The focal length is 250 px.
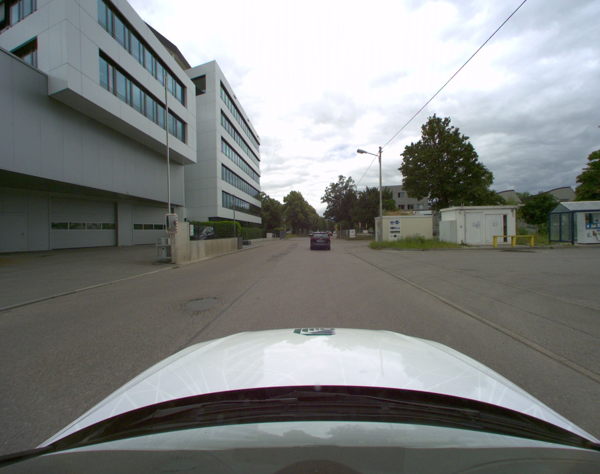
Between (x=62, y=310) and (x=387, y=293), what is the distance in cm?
708

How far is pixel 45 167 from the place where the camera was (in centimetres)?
1324

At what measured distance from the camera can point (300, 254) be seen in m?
17.5

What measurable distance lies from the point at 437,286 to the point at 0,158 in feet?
58.8

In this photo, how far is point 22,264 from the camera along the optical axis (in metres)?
10.9

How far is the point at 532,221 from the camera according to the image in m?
28.2

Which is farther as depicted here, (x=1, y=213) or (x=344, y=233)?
(x=344, y=233)

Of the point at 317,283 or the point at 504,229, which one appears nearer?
the point at 317,283

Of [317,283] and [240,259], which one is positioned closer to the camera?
[317,283]

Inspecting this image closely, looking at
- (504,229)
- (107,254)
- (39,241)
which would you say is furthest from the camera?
(504,229)

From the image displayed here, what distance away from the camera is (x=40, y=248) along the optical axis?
16878mm

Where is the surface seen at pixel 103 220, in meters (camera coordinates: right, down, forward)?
(-15.25, -1.27, 20.30)

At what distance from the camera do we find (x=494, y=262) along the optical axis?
10823 millimetres

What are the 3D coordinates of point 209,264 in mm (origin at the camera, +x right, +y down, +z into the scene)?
(-4352, 1322, 12428)

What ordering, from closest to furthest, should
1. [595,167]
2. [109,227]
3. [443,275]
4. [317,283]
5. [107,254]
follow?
[317,283]
[443,275]
[107,254]
[109,227]
[595,167]

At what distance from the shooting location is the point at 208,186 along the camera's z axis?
32.1 metres

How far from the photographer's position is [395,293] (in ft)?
20.5

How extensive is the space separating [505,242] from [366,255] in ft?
40.8

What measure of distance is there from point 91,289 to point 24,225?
1443 centimetres

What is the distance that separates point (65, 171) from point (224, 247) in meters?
9.62

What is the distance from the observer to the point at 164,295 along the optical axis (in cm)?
641

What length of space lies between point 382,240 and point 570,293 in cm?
1526

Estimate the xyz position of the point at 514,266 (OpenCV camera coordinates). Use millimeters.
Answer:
(8165, 1122, 9226)
